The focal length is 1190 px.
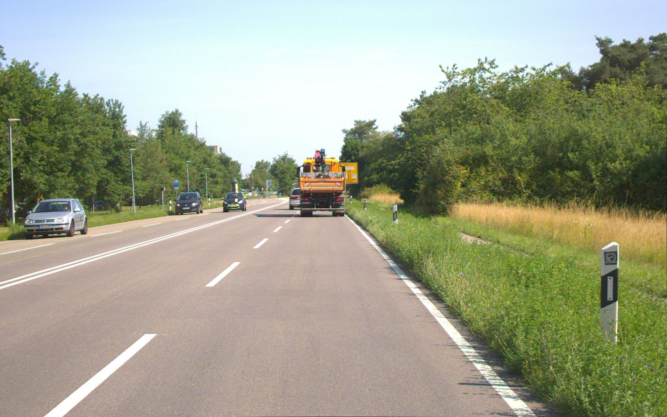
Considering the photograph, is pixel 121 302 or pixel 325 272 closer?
pixel 121 302

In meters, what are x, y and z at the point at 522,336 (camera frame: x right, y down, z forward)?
(1.65, 1.14, 10.30)

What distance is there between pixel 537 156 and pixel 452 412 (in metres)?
48.4

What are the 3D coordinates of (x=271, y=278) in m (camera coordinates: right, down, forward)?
(-1.01, 1.24, 20.07)

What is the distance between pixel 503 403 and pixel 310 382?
5.45 ft

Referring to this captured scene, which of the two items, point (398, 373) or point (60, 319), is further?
point (60, 319)

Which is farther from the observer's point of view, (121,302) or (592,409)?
(121,302)

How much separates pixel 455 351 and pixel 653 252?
41.9 ft

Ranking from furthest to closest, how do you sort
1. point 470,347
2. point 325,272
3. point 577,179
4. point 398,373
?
point 577,179 > point 325,272 > point 470,347 > point 398,373

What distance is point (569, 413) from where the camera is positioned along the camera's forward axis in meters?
7.96

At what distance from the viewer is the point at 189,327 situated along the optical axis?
514 inches

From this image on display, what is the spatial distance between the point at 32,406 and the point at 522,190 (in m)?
48.7

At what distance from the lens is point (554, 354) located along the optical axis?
893 cm

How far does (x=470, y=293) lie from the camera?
14.3m

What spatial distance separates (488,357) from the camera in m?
10.9

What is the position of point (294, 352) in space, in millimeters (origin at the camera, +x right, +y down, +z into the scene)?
(-349, 1370, 11100)

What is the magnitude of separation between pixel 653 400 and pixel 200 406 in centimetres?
322

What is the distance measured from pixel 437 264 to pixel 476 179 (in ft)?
127

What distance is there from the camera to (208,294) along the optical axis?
56.4 ft

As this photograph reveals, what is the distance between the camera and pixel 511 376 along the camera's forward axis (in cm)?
965

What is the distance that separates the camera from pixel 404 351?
11.2 m

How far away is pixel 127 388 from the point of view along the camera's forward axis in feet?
29.9

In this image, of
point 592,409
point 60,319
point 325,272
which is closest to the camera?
point 592,409
